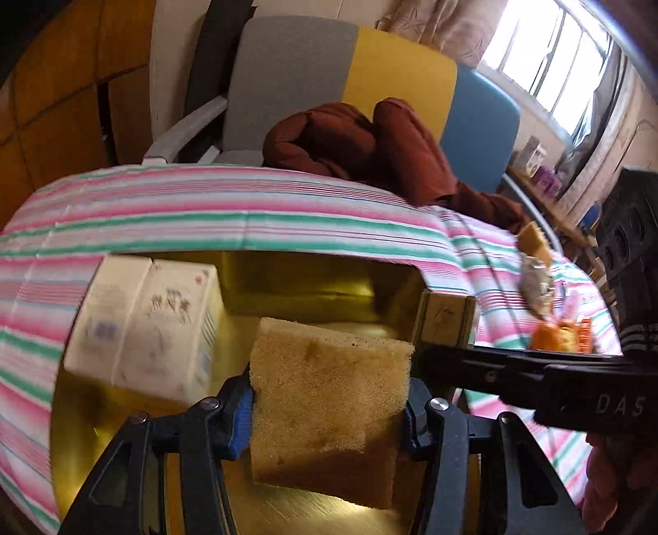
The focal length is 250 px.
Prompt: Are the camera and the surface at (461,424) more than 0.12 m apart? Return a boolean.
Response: False

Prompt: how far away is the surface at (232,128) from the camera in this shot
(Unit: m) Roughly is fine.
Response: 0.67 m.

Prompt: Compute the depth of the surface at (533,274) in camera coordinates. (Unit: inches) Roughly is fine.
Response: 11 in.

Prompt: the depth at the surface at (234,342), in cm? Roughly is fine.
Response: 18 cm.

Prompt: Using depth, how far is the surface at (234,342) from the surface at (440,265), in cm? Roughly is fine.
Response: 25 cm.

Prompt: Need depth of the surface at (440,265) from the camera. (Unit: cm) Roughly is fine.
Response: 29 cm.

